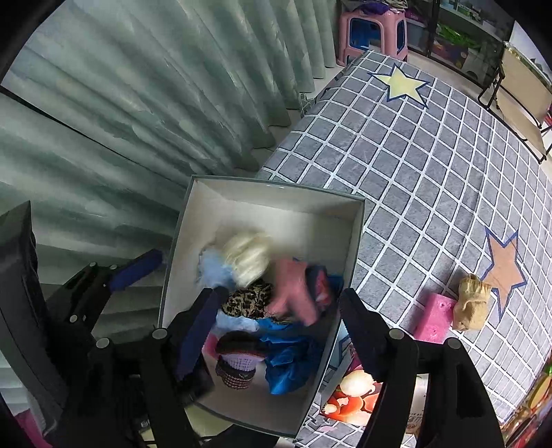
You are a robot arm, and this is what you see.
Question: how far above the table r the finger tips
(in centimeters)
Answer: 15.6 centimetres.

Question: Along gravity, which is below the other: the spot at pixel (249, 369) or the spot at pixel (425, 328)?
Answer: The spot at pixel (425, 328).

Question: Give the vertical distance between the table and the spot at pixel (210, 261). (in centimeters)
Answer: 4.8 centimetres.

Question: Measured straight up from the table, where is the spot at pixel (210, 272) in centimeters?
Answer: 4.9 centimetres.

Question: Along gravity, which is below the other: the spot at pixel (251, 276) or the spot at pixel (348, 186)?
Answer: The spot at pixel (348, 186).

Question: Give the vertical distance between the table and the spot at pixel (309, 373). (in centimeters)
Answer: 4.1 centimetres.

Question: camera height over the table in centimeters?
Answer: 28.5 centimetres.

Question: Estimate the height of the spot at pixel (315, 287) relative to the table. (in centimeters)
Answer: 5.7 centimetres.

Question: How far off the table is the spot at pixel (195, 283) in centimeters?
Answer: 3.6 centimetres.

